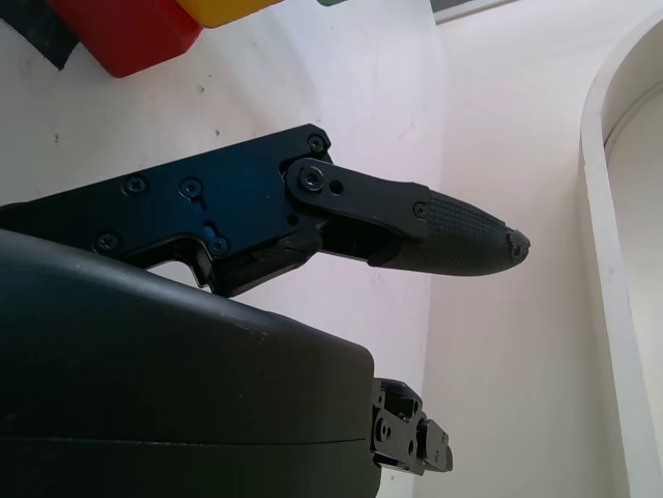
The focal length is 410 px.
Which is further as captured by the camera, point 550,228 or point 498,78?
point 498,78

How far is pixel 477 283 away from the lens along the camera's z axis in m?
0.860

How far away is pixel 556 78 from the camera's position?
1078 mm

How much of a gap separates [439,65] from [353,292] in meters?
0.606

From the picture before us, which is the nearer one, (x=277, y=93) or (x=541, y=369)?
(x=277, y=93)

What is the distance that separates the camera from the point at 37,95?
15.5 cm

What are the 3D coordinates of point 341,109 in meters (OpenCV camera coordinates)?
(0.001, -0.139, 0.402)

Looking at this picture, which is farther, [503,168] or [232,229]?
[503,168]

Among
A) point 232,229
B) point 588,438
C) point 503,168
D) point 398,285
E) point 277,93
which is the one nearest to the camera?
point 232,229

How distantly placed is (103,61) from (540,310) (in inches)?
31.79

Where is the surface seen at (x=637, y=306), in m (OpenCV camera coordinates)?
(0.544, 0.103, 0.737)

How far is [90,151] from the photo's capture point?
17.3 centimetres

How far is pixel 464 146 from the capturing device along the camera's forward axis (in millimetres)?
1071

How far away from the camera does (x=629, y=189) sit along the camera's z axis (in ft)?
2.818

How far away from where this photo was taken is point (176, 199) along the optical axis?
0.269ft

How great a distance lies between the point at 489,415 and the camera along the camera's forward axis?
720 millimetres

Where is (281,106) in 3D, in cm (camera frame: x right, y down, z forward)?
(-4.4, -10.8, 30.6)

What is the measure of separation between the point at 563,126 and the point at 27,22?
3.612ft

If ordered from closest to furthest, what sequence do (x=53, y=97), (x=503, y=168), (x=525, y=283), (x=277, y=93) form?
(x=53, y=97), (x=277, y=93), (x=525, y=283), (x=503, y=168)

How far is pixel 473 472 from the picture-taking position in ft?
2.227

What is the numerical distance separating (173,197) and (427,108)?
0.698 m

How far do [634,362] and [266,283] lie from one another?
526mm

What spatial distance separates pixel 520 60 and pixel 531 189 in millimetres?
464
